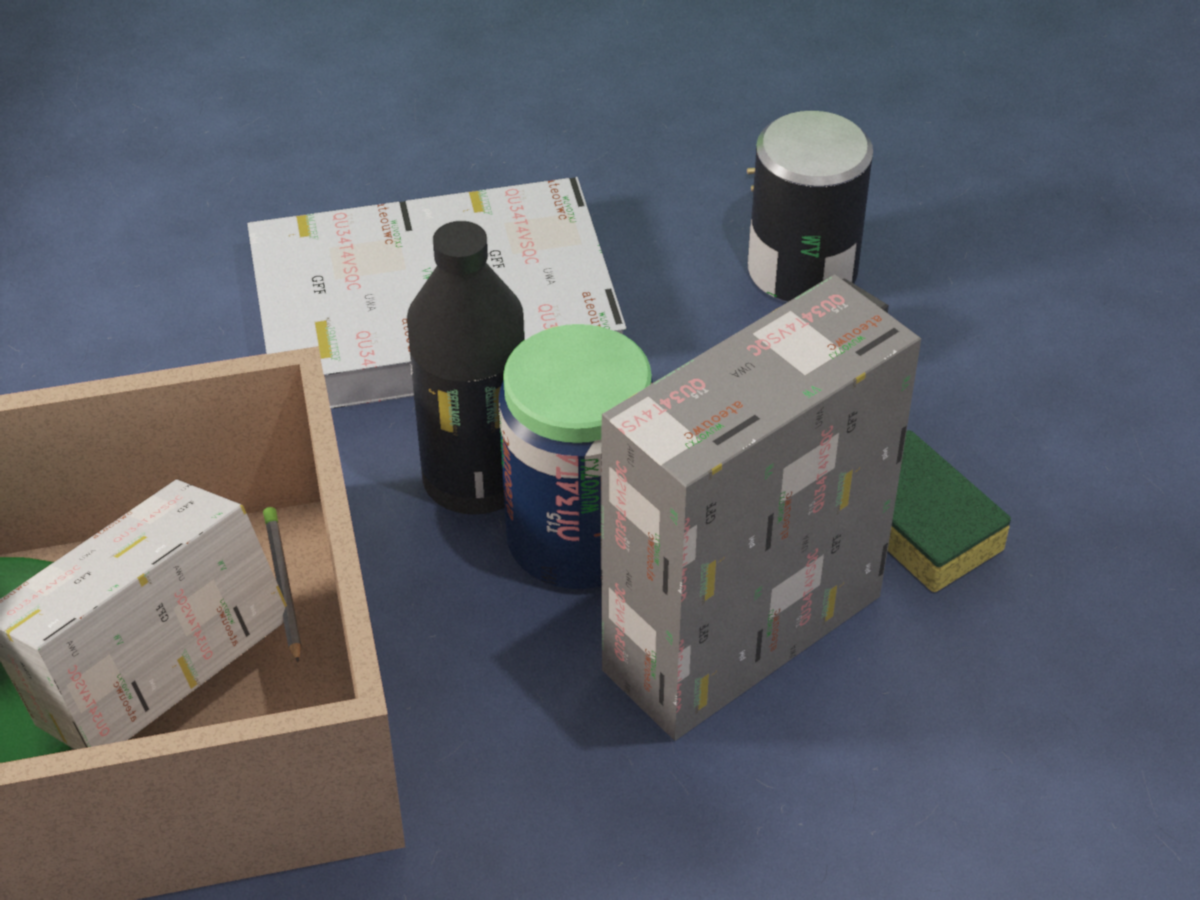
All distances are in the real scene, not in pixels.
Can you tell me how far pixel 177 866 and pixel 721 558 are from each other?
31.8 cm

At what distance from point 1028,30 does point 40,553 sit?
84.3 centimetres

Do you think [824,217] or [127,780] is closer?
[127,780]

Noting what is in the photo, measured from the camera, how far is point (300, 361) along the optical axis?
44.70 inches

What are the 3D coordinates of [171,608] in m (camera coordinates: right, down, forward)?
(-0.223, 0.083, 1.052)

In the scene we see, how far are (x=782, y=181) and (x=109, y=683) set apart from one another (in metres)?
0.52

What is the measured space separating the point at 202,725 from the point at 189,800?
125mm

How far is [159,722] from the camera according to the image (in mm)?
1110

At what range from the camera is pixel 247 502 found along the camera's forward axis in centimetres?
120.6

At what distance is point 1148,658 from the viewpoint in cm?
114.3

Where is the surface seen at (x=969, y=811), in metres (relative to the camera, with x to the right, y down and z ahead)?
(0.197, 0.192, 1.074)

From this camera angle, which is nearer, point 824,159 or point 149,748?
point 149,748

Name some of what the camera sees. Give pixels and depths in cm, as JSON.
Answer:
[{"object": "sponge", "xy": [941, 519], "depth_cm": 117.5}, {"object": "bottle", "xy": [462, 369], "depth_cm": 112.6}]

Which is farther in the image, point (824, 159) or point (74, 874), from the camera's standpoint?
point (824, 159)

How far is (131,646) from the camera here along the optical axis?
40.94 inches

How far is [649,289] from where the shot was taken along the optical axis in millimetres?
1352

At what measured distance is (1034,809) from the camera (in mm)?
1075

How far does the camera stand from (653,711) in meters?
1.11
